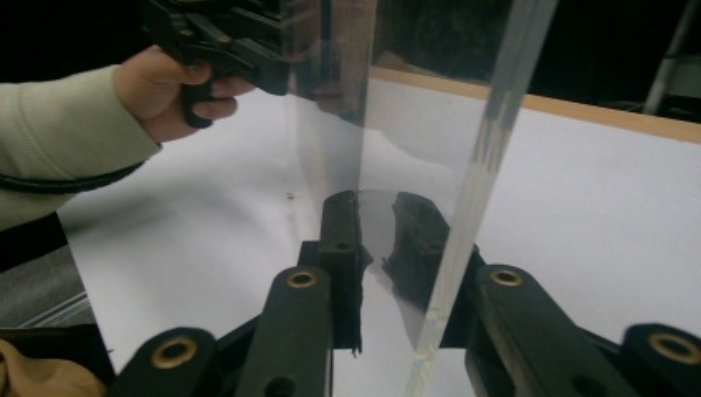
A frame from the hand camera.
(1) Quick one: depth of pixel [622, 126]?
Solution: 0.435 meters.
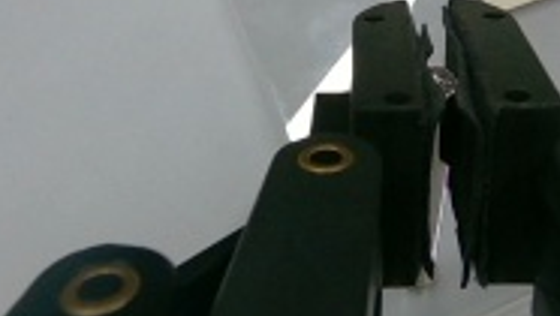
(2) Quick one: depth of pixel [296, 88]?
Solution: 0.168 meters.
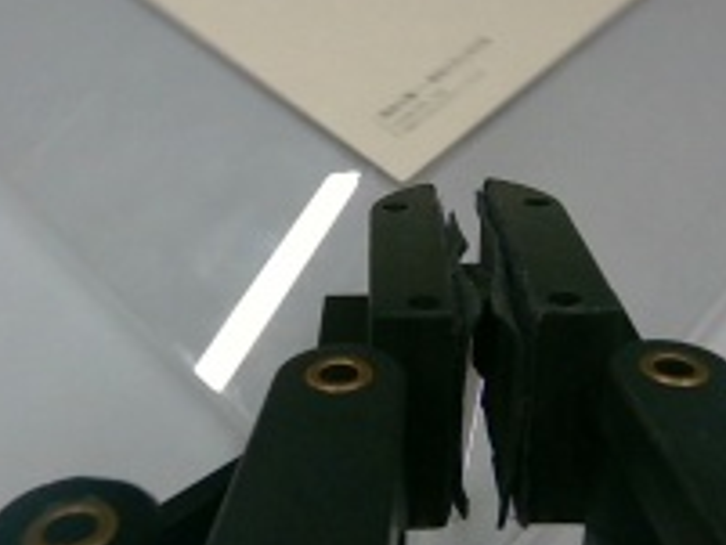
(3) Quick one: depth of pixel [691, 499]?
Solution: 0.059 meters.
